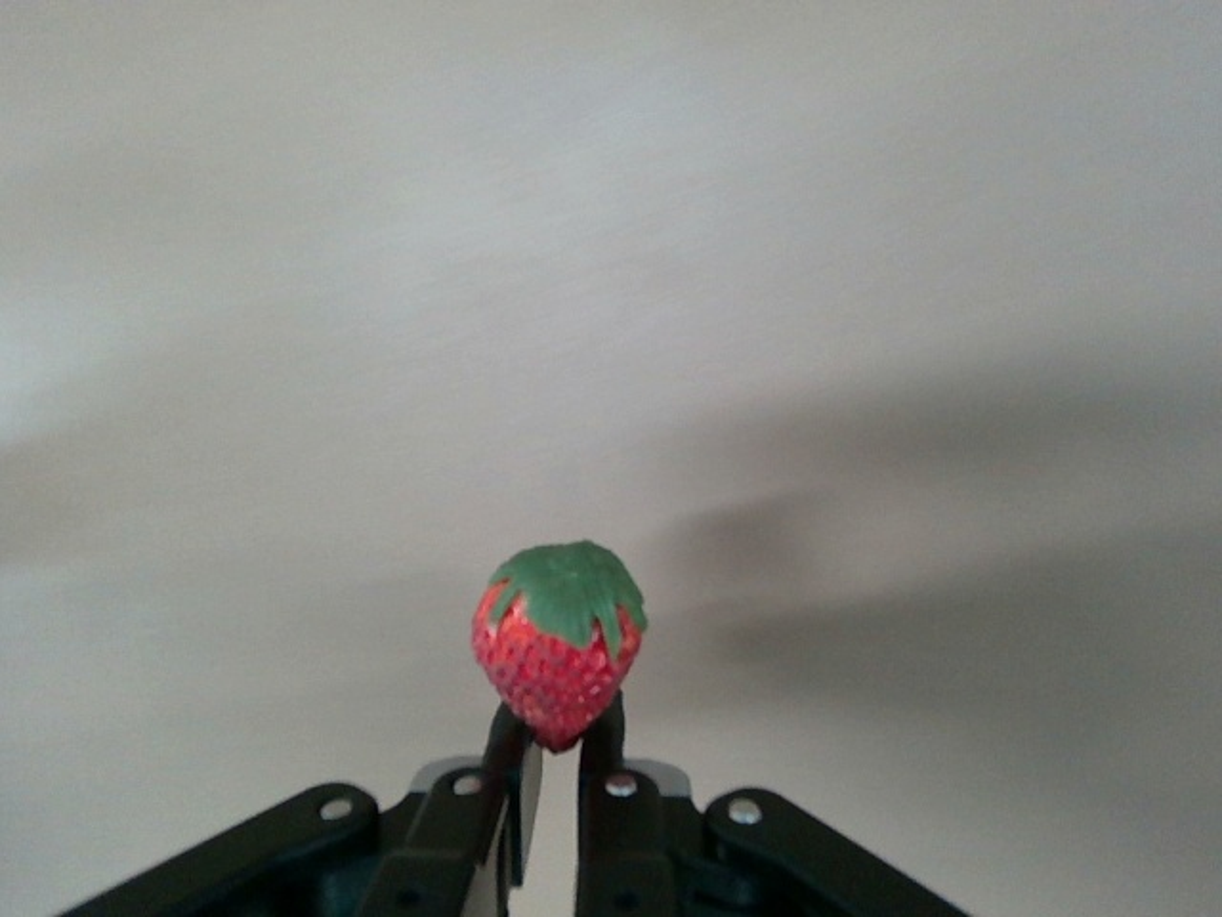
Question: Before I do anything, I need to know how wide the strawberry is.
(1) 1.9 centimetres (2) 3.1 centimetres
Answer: 2

